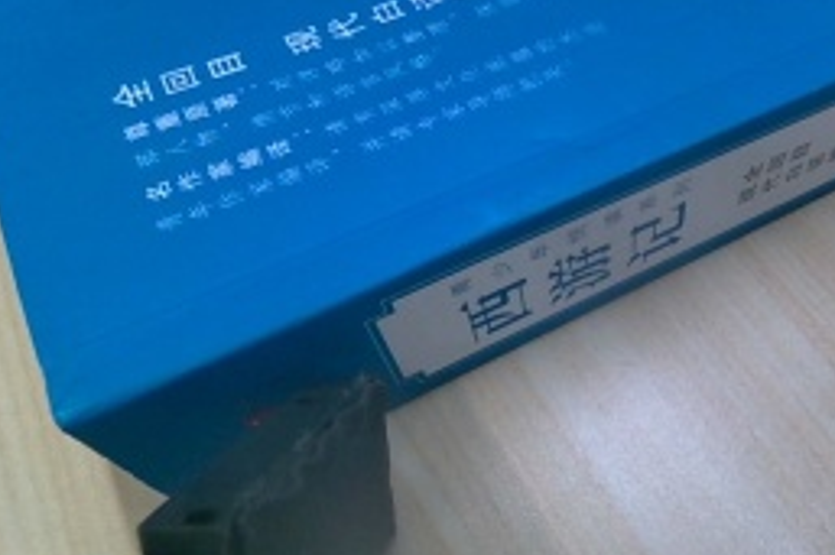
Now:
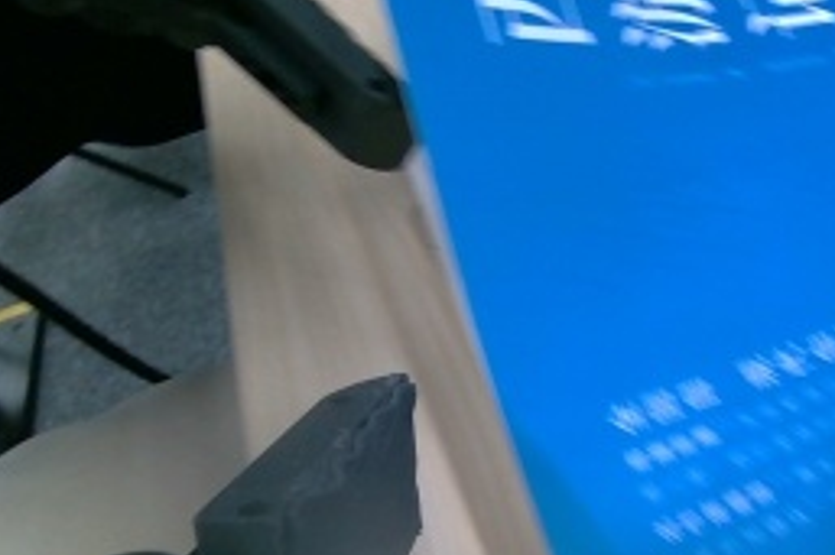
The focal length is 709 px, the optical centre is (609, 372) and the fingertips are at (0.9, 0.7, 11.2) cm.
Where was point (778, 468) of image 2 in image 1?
[309, 125]
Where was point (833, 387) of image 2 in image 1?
[387, 46]
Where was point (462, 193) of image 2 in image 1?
out of view
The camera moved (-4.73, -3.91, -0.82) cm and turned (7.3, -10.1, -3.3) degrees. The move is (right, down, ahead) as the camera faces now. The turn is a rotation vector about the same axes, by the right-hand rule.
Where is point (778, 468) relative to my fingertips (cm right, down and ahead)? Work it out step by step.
In image 1: (309, 125)
Lens distortion: small
Without the rotation = (309, 125) rotated by (-7.3, 10.1, 3.3) degrees = (466, 221)
Parallax in x = 466 - 778 = -312 px
Pixels from centre = 466 - 609 = -143 px
Depth = (focal length * move right - pixels from centre * move ahead) / parallax = (709 * (-4.73) - (-143) * (-0.82)) / (-312) = (-3353.57 - 117.26) / (-312) = -3470.83 / (-312) = 11.1 cm
Right of the camera = (x - centre x) * depth / focal length = (778 - 609) * 11.1 / 709 = 2.6 cm
Down from the camera = (y - centre y) * depth / focal length = (468 - 372) * 11.1 / 709 = 1.5 cm
Offset = (right, down, depth) - fingertips = (2.6, 1.5, 11.1) - (0.9, 0.7, 11.2) = (1.7, 0.8, -0.1) cm
Would the fingertips close on that exact spot? yes
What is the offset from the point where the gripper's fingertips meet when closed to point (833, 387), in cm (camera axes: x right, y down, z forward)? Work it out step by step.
In image 1: (387, 46)
Lens distortion: small
Without the rotation = (387, 46) rotated by (-7.3, 10.1, 3.3) degrees = (540, 152)
Parallax in x = 540 - 833 = -293 px
Pixels from centre = 540 - 609 = -69 px
Depth = (focal length * move right - pixels from centre * move ahead) / parallax = (709 * (-4.73) - (-69) * (-0.82)) / (-293) = (-3353.57 - 56.58) / (-293) = -3410.15 / (-293) = 11.6 cm
Right of the camera = (x - centre x) * depth / focal length = (833 - 609) * 11.6 / 709 = 3.7 cm
Down from the camera = (y - centre y) * depth / focal length = (387 - 372) * 11.6 / 709 = 0.2 cm
Offset = (right, down, depth) - fingertips = (3.7, 0.2, 11.6) - (0.9, 0.7, 11.2) = (2.8, -0.5, 0.4) cm
Would the fingertips close on that exact spot? maybe
